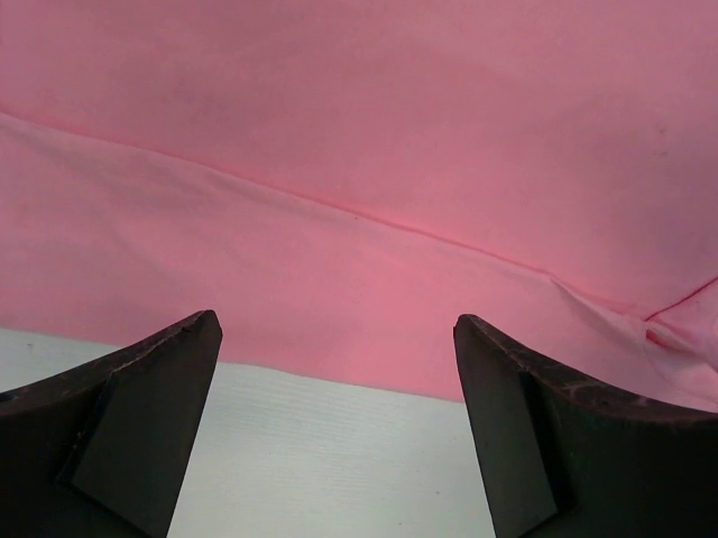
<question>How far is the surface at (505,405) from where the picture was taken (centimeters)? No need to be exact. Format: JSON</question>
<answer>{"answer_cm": 10}</answer>
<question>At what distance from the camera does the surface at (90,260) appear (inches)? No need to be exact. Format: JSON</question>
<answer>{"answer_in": 9}</answer>
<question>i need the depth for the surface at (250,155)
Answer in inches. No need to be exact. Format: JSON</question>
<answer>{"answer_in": 9}</answer>
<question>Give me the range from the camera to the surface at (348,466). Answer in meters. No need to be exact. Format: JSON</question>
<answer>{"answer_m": 0.30}</answer>
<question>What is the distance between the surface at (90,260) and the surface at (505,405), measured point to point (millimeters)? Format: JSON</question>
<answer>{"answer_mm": 211}</answer>
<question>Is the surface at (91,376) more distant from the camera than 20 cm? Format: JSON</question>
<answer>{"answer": false}</answer>
